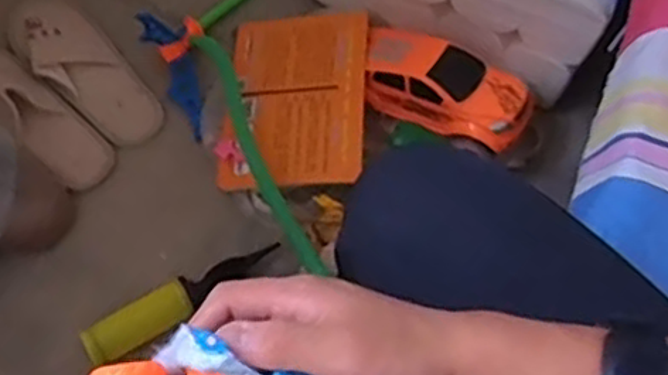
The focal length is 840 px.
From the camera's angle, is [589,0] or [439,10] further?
[439,10]

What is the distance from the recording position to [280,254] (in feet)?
3.231

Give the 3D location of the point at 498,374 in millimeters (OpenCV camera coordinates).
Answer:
(76, 86, 396)

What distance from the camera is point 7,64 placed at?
1015 millimetres

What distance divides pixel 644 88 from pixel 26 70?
2.348ft

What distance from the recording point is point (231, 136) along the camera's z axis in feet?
3.358

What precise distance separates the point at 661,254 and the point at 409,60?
433mm

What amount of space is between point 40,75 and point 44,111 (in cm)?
5.0

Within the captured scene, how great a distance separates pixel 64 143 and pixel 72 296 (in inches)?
7.77

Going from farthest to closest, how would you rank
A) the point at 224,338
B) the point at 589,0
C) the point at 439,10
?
the point at 439,10 → the point at 589,0 → the point at 224,338

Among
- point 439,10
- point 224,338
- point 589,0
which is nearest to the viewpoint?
point 224,338

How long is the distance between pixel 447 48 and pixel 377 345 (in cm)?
67.9

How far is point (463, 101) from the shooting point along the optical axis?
1015 millimetres

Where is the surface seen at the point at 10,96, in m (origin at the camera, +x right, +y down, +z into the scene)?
(-0.388, -0.109, 0.988)

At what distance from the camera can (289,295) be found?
0.415 m

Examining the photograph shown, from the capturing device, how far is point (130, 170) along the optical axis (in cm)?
101.1

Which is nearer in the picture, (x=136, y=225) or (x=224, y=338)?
(x=224, y=338)

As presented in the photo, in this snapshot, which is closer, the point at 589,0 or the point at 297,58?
the point at 589,0

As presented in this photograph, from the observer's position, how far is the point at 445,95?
990 mm

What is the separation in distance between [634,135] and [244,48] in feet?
1.825

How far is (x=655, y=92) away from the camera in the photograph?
0.745 meters

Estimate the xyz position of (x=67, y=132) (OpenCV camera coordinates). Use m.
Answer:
(-0.326, -0.067, 1.008)

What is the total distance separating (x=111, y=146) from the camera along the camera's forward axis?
3.347 ft
